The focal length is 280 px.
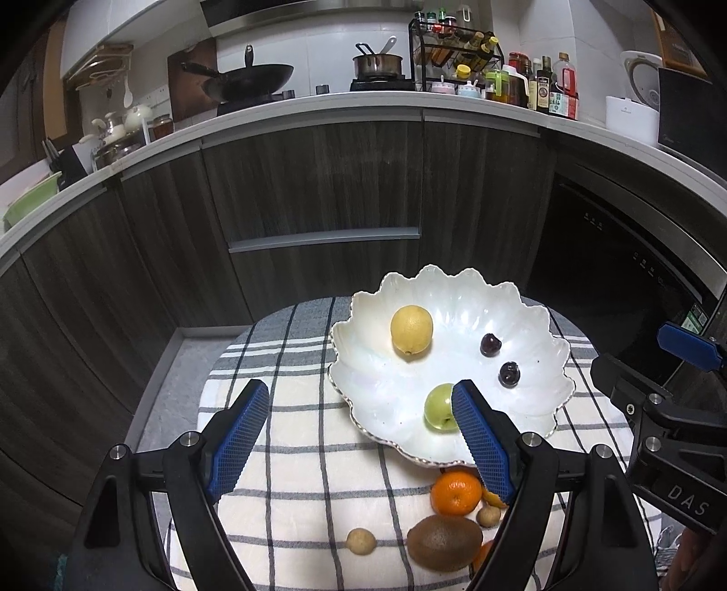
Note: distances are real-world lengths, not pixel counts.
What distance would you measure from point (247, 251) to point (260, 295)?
0.174 m

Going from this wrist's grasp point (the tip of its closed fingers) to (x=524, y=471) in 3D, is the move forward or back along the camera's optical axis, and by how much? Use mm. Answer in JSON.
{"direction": "back", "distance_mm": 70}

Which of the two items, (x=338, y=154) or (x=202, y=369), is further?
(x=202, y=369)

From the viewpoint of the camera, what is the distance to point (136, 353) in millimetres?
743

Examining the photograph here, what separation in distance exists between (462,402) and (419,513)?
7.52 inches

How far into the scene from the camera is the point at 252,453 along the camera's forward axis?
264 mm

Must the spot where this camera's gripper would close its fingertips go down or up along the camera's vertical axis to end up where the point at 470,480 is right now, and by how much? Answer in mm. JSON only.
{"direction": "down", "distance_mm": 117}

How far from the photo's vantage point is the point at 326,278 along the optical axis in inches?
34.59

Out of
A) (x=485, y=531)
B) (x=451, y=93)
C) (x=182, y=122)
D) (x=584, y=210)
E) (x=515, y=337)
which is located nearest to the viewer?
(x=485, y=531)

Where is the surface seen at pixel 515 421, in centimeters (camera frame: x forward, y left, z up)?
(25.6, -17.1, -12.3)

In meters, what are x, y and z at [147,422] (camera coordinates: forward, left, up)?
(0.750, 0.790, -0.419)

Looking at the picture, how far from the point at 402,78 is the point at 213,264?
34.38 inches

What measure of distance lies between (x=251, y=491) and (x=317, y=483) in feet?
0.240

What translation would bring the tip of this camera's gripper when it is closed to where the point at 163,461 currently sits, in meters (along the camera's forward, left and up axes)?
(-0.073, 0.057, -0.010)

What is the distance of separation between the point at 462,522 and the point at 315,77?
4.501 feet

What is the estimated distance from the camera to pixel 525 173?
639 mm

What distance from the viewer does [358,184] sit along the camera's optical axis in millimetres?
687

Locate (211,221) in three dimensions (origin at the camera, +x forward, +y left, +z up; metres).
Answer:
(0.724, 0.449, 0.264)

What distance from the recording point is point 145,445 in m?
0.682

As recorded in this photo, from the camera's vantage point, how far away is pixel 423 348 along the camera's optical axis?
1.098 ft

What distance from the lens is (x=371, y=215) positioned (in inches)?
29.48

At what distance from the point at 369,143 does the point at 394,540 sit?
75.7 centimetres

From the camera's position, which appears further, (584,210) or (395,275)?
(584,210)

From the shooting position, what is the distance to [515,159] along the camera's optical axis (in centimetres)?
61.3

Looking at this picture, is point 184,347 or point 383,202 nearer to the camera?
point 383,202

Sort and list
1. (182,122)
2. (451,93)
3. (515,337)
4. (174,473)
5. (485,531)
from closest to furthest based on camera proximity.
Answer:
(174,473) → (485,531) → (515,337) → (451,93) → (182,122)

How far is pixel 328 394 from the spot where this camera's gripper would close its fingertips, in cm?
21.1
